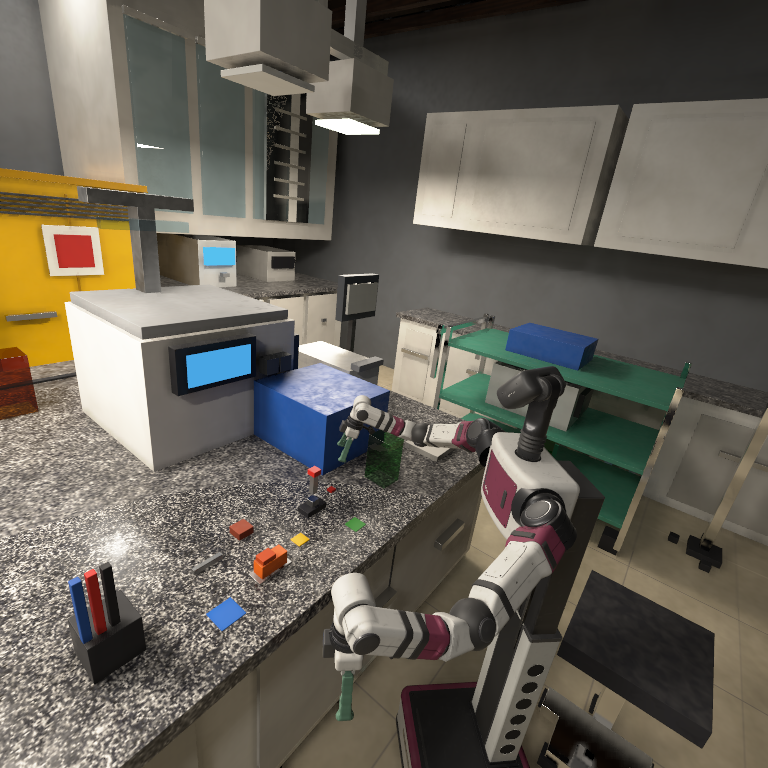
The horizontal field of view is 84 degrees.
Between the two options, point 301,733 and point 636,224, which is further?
point 636,224

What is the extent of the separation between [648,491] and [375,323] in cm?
380.9

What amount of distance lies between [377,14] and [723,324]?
4563mm

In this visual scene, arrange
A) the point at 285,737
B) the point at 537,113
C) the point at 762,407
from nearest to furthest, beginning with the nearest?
1. the point at 285,737
2. the point at 762,407
3. the point at 537,113

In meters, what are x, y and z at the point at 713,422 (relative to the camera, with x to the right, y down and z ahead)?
(2.516, 0.294, 3.233)

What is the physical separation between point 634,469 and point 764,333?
6.537 ft

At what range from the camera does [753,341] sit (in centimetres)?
356.3

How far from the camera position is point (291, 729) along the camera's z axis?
4.989 ft

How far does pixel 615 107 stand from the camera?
3.168 m

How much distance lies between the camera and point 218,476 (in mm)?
1812

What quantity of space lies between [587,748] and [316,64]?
335.6 centimetres

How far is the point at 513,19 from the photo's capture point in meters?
4.101

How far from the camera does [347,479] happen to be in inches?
74.69

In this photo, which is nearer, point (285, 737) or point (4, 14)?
point (285, 737)

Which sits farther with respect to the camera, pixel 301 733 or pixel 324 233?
pixel 324 233

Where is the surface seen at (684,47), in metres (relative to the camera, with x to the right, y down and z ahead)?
(2.421, -2.711, 3.410)

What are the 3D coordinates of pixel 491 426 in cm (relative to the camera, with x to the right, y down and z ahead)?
(32.9, 13.0, 129.5)

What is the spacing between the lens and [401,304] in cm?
565.9

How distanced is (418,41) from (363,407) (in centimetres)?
506.3

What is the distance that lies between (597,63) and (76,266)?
472.3 cm

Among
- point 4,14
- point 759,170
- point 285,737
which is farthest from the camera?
point 4,14

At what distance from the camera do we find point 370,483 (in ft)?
6.196

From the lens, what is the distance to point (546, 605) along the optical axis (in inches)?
48.45
